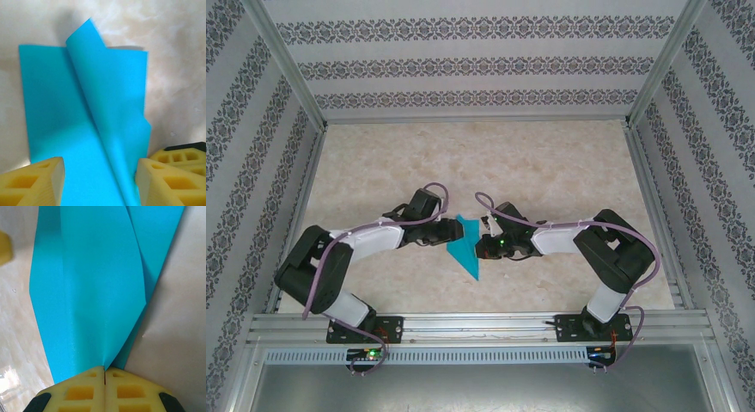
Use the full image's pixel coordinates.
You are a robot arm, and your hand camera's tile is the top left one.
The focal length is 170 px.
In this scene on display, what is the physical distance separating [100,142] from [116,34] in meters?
0.081

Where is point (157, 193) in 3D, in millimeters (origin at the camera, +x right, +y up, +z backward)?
(21, -34, -63)

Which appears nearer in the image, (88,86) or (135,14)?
(88,86)

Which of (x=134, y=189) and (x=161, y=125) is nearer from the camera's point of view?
(x=134, y=189)

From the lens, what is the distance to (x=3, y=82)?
0.087 meters

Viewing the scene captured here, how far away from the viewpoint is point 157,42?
151 mm

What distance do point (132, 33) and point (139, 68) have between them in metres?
0.027

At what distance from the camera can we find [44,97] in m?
0.100

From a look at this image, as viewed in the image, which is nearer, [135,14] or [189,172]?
[189,172]

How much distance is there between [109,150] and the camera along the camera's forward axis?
12.6 cm

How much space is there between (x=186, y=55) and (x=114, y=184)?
0.149 m

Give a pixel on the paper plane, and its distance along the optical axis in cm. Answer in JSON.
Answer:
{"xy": [50, 107], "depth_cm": 10.3}

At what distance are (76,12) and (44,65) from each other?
0.039 m

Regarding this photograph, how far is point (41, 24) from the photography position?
0.308 ft

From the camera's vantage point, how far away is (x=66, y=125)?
0.111m

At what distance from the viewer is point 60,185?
0.085m

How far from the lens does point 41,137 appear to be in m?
0.103

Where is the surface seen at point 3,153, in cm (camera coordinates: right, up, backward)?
(-5.5, -2.8, -9.2)
